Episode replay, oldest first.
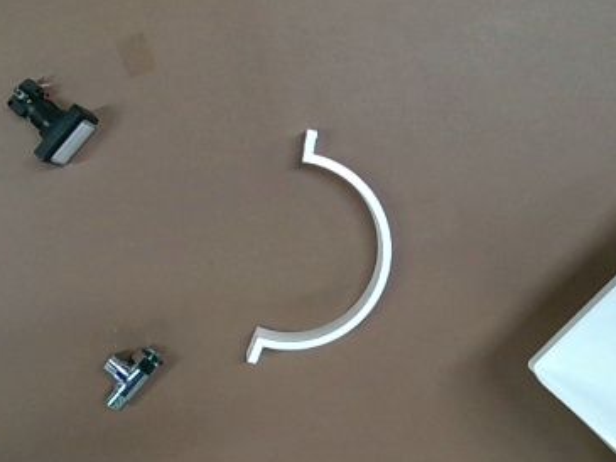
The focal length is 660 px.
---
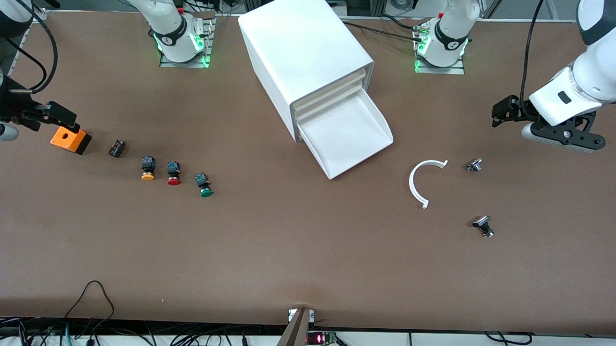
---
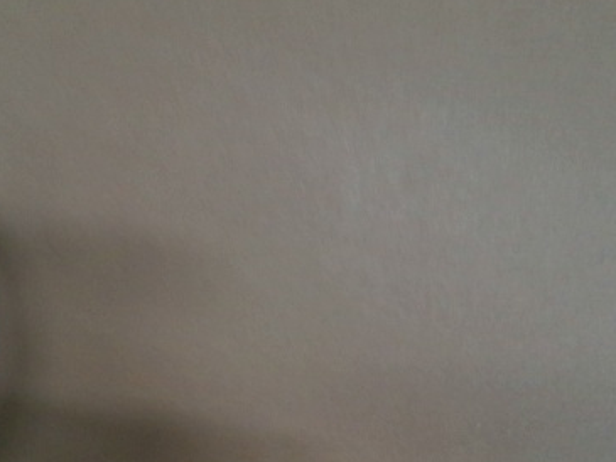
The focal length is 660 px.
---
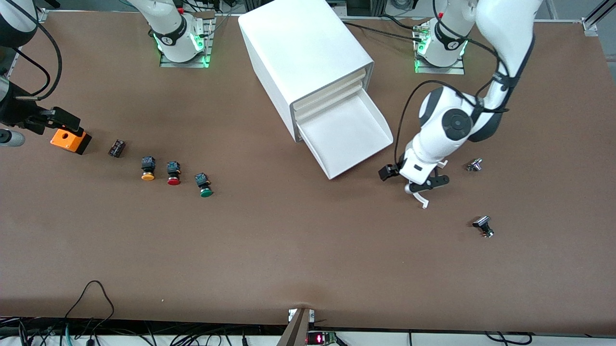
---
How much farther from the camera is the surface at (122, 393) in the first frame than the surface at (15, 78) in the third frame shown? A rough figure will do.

32 centimeters.

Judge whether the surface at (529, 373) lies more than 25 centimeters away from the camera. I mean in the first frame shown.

Yes.

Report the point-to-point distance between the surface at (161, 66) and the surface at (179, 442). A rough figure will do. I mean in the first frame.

About 31 centimeters.

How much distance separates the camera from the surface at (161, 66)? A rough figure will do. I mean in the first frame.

About 52 centimeters.

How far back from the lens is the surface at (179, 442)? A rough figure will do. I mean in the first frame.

About 55 centimeters.

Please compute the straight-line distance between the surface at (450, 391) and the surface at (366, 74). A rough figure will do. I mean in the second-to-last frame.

About 12 centimeters.

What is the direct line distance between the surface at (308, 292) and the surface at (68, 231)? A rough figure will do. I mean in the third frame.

About 9 centimeters.

